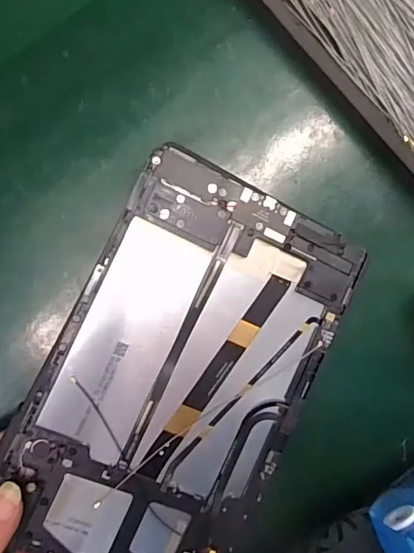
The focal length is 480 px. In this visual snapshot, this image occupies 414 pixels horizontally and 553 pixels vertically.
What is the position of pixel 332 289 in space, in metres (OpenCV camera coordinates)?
(0.080, 0.009, 0.304)

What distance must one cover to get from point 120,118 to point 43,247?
99 mm

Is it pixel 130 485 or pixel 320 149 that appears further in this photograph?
pixel 320 149

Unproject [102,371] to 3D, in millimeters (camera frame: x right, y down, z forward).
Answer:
(-61, 55, 287)

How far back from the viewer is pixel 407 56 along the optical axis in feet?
0.992

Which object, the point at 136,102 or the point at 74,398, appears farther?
the point at 136,102

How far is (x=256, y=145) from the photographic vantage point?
324 millimetres

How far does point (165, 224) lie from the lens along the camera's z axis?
11.15 inches

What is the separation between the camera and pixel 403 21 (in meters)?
0.300

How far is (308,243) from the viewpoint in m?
0.301

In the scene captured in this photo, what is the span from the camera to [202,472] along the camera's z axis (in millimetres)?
299

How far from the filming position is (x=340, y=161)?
0.327 m

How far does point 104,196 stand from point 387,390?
9.53 inches

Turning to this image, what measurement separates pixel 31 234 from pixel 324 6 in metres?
0.241

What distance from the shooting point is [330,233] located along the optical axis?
0.303 meters

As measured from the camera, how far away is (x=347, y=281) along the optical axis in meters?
0.306

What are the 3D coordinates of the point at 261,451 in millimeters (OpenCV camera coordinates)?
(35, 110, 306)

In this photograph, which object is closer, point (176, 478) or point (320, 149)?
point (176, 478)

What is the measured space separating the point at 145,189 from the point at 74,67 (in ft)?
0.345

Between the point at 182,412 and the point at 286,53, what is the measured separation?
0.244 meters

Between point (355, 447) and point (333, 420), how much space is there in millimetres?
26
